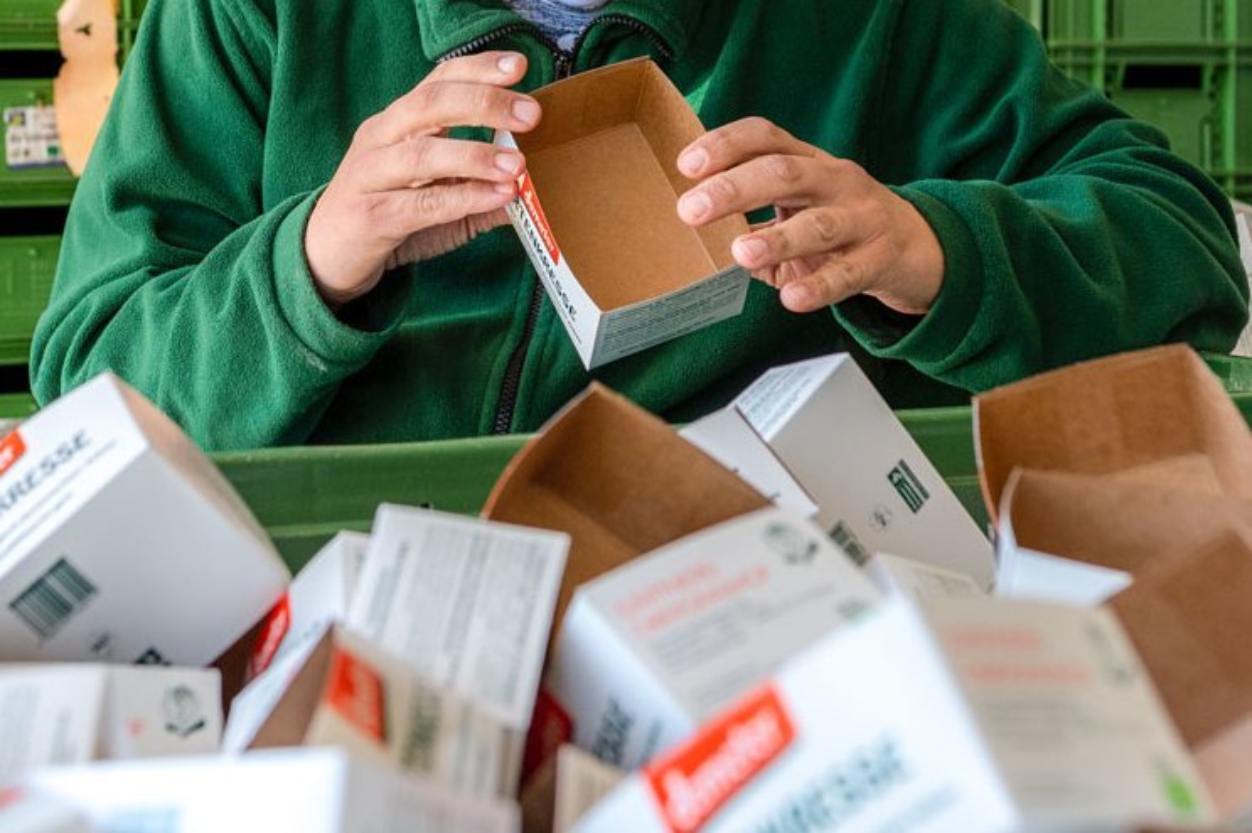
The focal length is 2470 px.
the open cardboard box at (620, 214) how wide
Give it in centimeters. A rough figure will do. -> Approximately 11 centimeters.
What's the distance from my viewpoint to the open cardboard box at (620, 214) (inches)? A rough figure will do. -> Approximately 50 inches.
